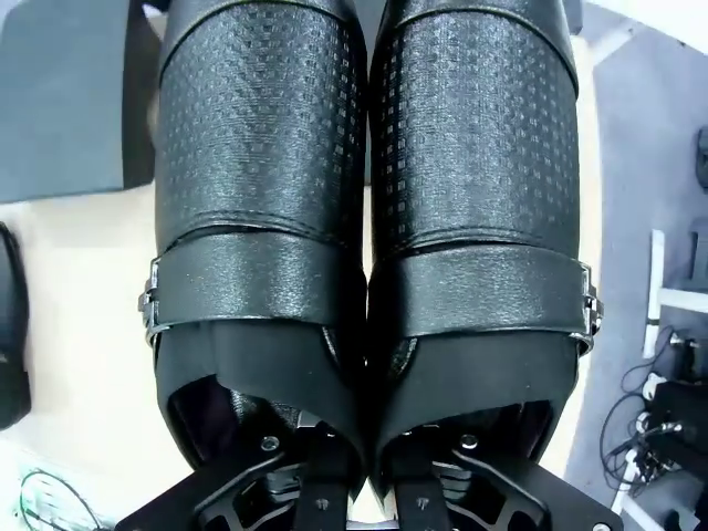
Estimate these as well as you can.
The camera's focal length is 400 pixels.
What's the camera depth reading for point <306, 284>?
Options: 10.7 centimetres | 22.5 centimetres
10.7 centimetres
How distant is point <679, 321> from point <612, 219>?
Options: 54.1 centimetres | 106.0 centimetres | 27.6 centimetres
54.1 centimetres
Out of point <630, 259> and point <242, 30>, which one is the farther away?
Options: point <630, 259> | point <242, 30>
point <630, 259>
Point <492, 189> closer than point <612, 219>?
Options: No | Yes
Yes
